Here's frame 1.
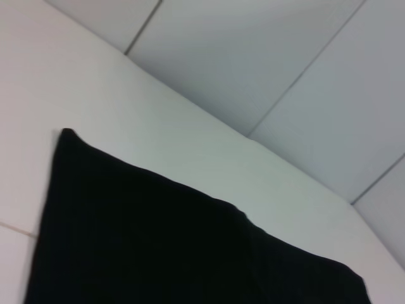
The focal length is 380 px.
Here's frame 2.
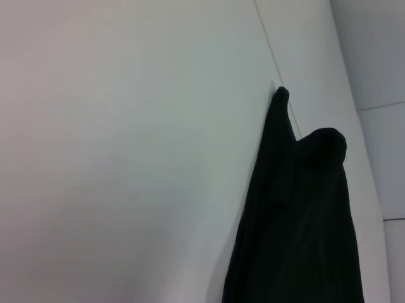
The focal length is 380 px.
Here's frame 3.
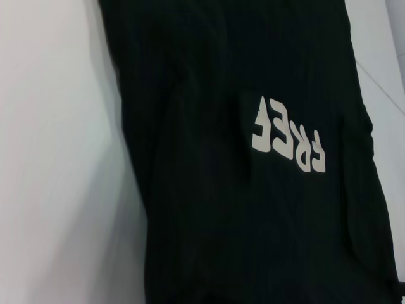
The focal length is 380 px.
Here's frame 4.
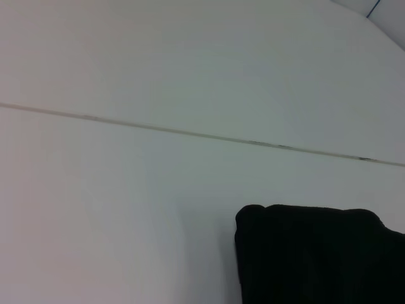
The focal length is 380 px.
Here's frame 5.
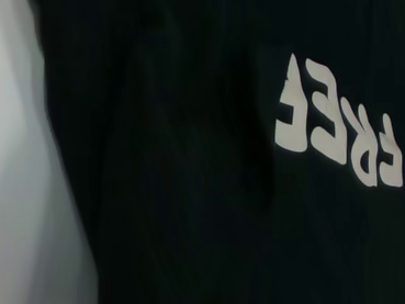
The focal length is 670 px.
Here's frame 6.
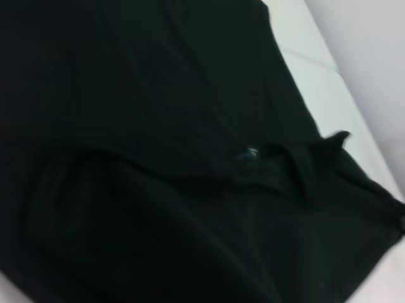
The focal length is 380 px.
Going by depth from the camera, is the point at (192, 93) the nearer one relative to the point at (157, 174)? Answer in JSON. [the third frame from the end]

{"value": false}

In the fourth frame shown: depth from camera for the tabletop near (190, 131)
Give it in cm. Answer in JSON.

{"value_cm": 30.5}

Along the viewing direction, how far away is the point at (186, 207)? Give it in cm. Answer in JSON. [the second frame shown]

{"value_cm": 18.3}

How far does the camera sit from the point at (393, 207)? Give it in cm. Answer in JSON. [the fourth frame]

{"value_cm": 35.3}

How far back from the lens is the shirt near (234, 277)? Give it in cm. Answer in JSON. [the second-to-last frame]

{"value_cm": 23.7}

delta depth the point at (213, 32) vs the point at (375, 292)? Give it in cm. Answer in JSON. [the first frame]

{"value_cm": 12.8}

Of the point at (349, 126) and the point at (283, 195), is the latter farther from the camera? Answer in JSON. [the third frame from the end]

{"value": false}

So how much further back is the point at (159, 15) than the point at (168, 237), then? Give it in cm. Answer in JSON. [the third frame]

{"value_cm": 3.7}

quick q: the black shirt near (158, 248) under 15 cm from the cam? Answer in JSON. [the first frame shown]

{"value": false}

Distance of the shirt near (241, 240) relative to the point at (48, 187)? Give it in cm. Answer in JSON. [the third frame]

{"value_cm": 13.2}

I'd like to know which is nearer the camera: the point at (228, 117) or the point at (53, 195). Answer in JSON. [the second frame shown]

{"value": "point at (53, 195)"}

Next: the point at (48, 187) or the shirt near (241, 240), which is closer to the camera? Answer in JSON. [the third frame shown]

{"value": "point at (48, 187)"}

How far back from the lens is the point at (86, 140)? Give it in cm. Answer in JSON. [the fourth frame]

{"value_cm": 25.0}

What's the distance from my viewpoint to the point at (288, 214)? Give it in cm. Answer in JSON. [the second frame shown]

{"value_cm": 26.3}

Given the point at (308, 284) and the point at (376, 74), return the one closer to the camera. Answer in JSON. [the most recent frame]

{"value": "point at (308, 284)"}

